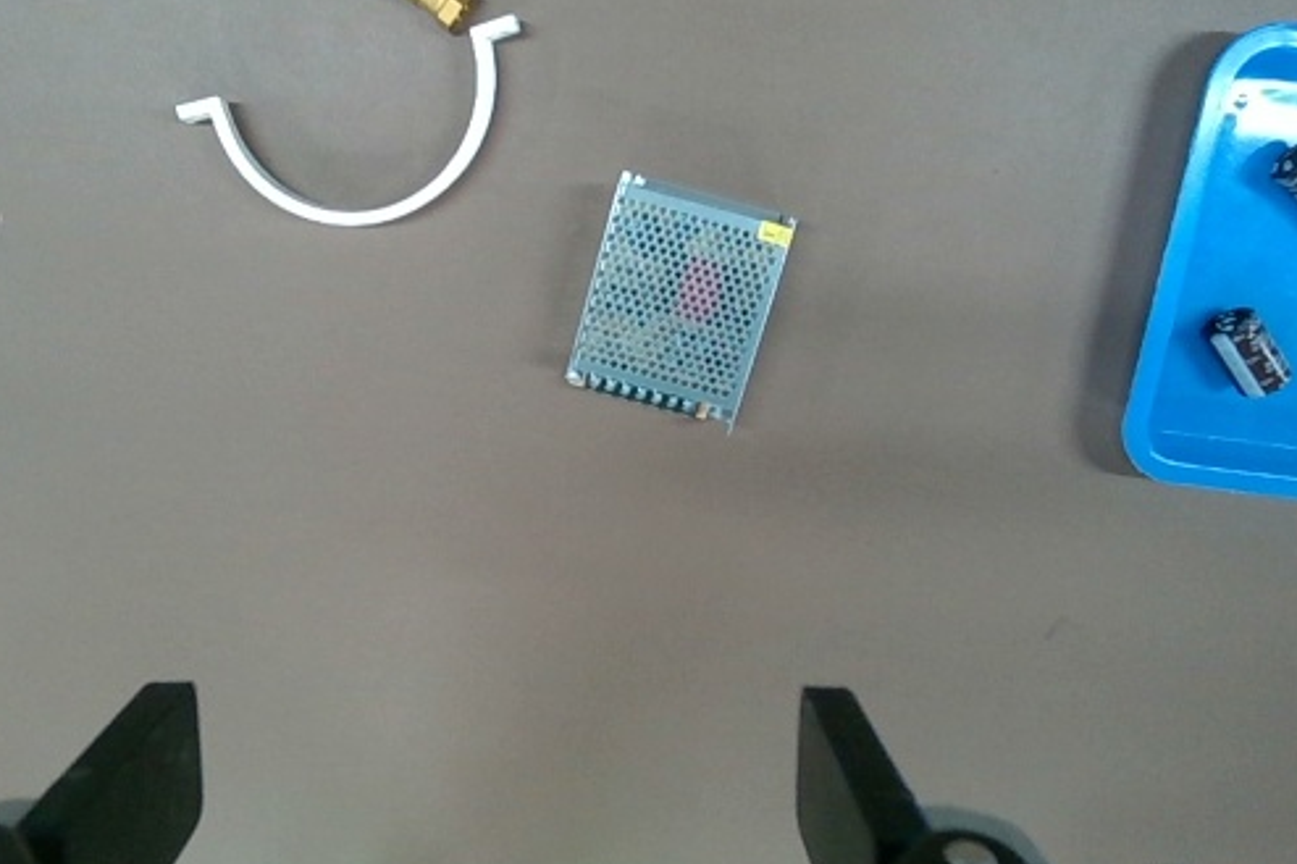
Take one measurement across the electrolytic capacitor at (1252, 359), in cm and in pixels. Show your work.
Physical size ≈ 5.4 cm
Edges: (1224, 313), (1273, 391)
Size in the image = sqrt((1273 - 1224)^2 + (391 - 313)^2) = 92 px
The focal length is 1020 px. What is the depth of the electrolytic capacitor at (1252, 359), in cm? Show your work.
Distance = focal length * physical size / size in the image = 1020 * 5.4 / 92 = 59.9 cm
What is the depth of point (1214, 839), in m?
0.683
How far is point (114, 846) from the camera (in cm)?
12.3
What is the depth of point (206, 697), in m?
0.670
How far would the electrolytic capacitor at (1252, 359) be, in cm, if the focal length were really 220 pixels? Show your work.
Distance = focal length * physical size / size in the image = 220 * 5.4 / 92 = 12.9 cm
